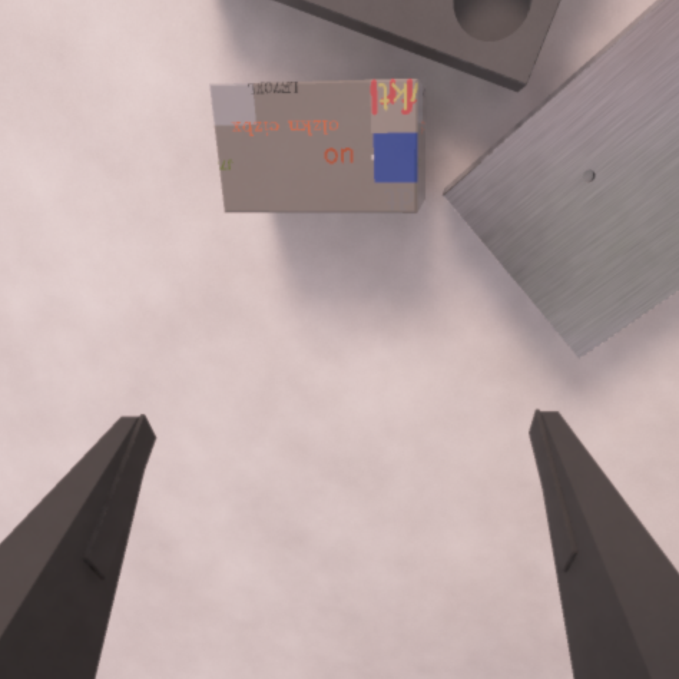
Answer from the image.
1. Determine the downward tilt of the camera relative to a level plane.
~66°
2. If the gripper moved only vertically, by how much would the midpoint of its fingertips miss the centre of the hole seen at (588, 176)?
~0.08 metres
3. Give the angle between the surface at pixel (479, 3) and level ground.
~0°
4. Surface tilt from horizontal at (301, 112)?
~0°
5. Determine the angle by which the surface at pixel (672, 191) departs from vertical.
~90°
